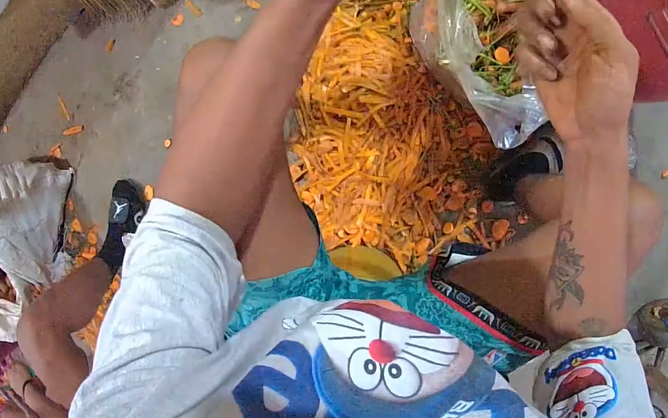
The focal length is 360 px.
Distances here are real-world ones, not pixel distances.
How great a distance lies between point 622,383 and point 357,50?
0.73 metres

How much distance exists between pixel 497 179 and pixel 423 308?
0.50 m

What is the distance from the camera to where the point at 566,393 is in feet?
0.76

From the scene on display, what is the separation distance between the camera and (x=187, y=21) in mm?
782

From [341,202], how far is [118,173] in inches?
24.94

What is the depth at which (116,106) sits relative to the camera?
84.1 cm

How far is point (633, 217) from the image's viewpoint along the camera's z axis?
288mm

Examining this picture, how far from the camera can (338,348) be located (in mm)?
258

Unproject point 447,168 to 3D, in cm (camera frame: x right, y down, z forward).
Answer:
(26.6, -9.6, 79.9)

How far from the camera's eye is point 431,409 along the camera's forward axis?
23.4cm

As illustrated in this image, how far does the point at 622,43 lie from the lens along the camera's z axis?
15.7 cm

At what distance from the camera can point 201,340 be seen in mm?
202

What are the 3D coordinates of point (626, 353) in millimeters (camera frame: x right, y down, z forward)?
(272, 149, 233)

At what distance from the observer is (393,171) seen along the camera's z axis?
2.625ft

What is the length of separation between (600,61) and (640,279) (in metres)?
1.13

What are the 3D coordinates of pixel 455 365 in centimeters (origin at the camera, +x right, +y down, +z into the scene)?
(9.8, 13.5, 26.7)
